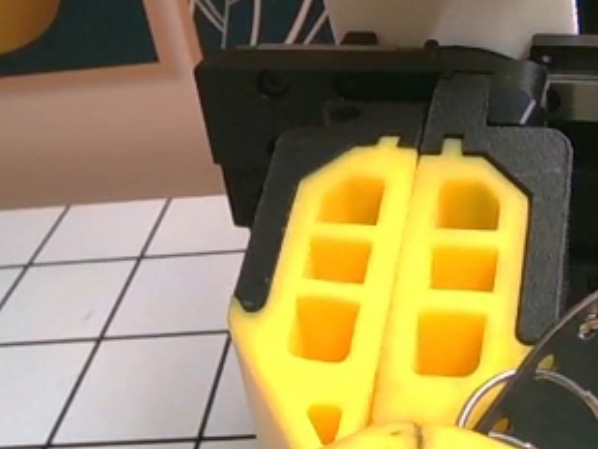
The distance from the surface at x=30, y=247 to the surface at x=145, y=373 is 8.9 in.
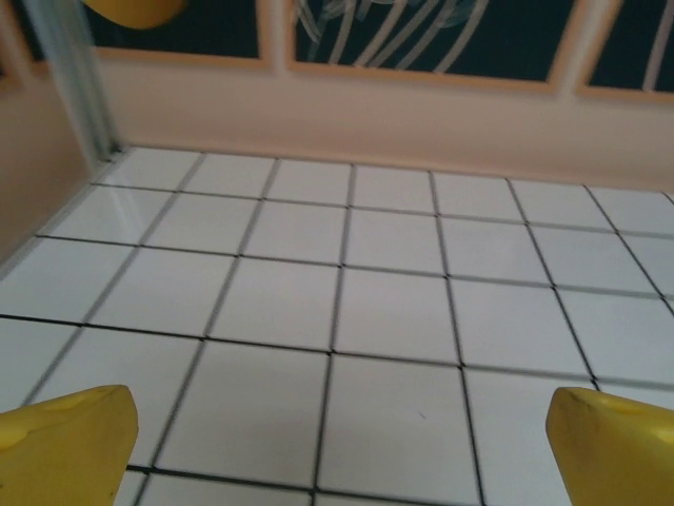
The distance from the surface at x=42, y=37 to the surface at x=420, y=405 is 22.5 in.
